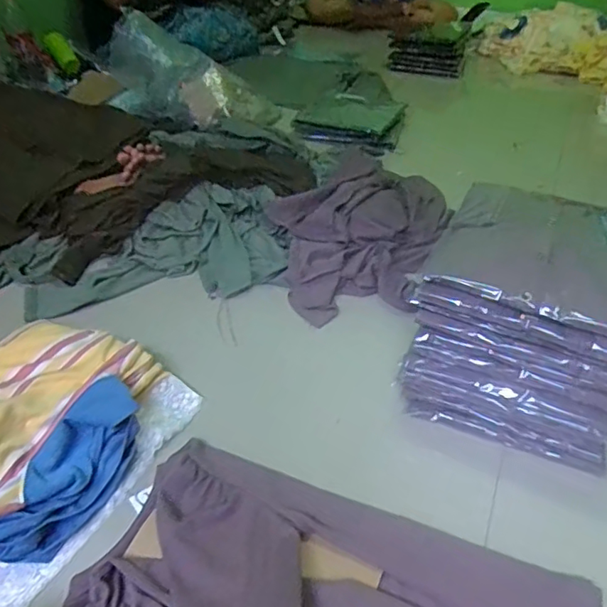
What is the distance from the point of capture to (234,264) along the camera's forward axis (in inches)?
41.77

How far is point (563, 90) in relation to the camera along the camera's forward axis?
2.125 meters

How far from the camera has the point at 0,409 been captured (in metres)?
0.649

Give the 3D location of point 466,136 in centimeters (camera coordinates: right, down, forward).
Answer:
(53.3, -54.4, 177.2)

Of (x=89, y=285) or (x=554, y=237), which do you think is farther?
(x=89, y=285)

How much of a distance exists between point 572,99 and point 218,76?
1.320 metres

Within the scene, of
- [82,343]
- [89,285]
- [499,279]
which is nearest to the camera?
[499,279]

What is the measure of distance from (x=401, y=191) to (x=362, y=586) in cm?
84.6

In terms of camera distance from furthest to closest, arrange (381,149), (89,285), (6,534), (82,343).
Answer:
(381,149) → (89,285) → (82,343) → (6,534)

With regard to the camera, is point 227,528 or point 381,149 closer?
point 227,528

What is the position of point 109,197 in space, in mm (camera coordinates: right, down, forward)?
(-395, -217, 1106)

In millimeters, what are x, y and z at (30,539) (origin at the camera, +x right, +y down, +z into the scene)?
(-297, 256, 589)

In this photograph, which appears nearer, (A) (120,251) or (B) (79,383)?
(B) (79,383)

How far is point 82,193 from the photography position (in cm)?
109.6

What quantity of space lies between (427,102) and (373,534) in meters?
1.972

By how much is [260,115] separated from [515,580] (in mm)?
1398

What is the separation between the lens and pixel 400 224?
110.1 cm

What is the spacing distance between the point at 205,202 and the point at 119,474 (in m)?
0.659

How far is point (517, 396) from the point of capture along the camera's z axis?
0.713 meters

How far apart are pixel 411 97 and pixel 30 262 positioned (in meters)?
1.765

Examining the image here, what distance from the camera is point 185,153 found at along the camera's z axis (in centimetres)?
124.2

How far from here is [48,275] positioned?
3.373 feet

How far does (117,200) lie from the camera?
111.3cm
